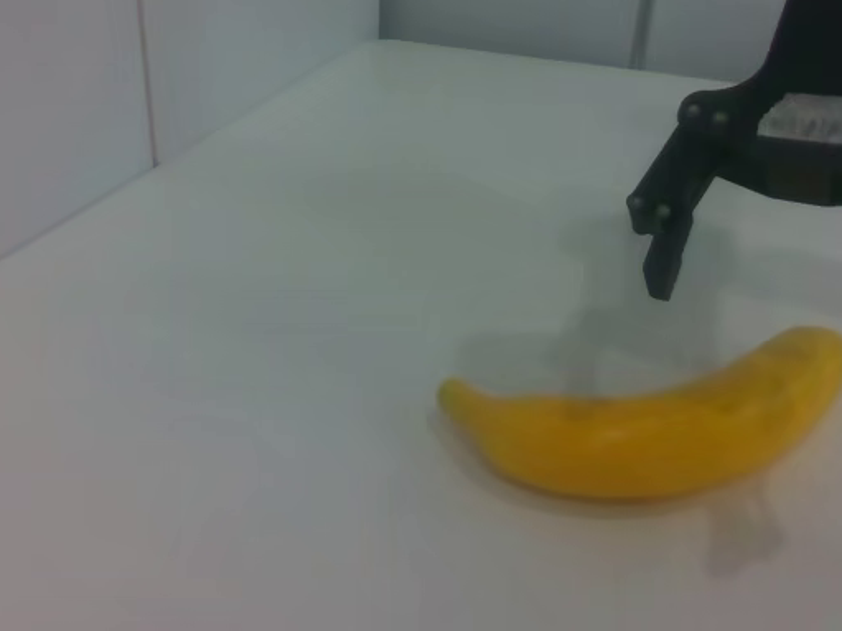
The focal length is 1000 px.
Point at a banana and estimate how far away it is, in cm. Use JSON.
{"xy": [686, 440], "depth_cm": 36.8}
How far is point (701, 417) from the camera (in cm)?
37.5
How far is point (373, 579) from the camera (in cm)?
34.4
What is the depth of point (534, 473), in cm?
37.5
